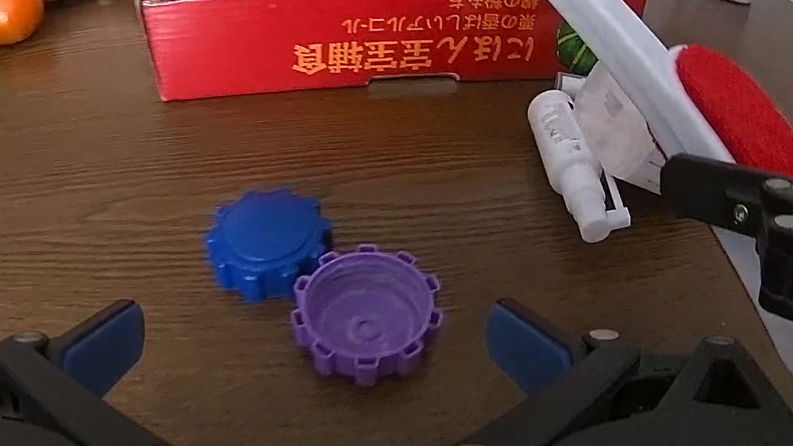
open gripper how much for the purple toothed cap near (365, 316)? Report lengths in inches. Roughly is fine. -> 2
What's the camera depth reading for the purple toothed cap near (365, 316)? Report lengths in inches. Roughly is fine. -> 8
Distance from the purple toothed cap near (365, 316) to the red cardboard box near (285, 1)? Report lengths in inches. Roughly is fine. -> 7
